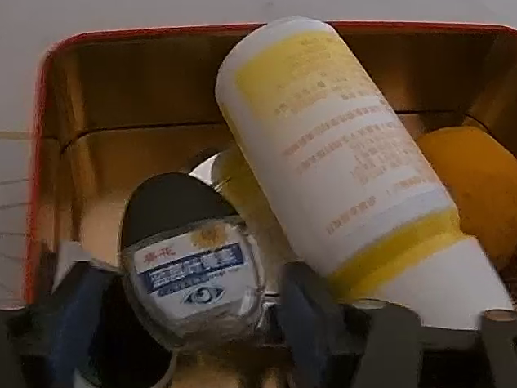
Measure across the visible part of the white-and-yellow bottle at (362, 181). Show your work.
True size ≈ 4.1 cm
Edges: (284, 231), (416, 147)
Size in pixels = √((416 − 284)² + (231 − 147)²) = 156 px
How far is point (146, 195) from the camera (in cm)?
16.9
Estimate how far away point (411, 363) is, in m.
0.078
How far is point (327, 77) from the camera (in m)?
0.166
